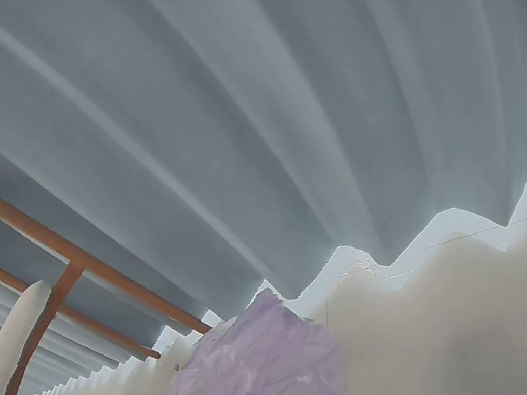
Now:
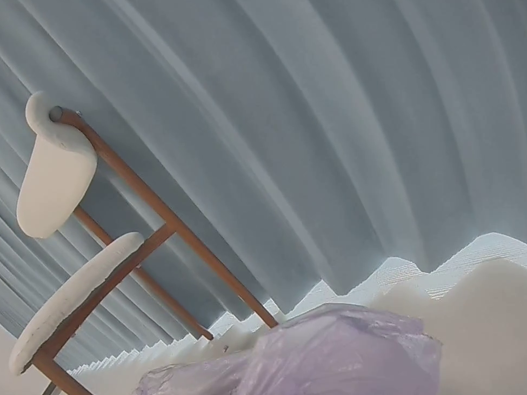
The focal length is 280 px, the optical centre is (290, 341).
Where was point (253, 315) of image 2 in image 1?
[193, 332]
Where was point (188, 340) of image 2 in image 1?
[134, 362]
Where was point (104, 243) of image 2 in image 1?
[18, 291]
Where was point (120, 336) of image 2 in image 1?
[64, 367]
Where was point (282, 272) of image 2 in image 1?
[218, 281]
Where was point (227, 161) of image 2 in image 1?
[127, 168]
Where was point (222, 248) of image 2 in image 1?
[145, 270]
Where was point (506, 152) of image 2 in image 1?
[470, 120]
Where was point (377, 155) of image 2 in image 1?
[314, 139]
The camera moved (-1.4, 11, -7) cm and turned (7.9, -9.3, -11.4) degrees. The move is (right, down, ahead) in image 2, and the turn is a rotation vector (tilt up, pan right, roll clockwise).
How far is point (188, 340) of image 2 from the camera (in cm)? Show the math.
Same point in image 1: (134, 362)
Lens distortion: too large to triangulate
Depth ≈ 105.4 cm
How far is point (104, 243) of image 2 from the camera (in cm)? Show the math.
Same point in image 1: (18, 291)
Lens distortion: too large to triangulate
Depth ≈ 70.2 cm
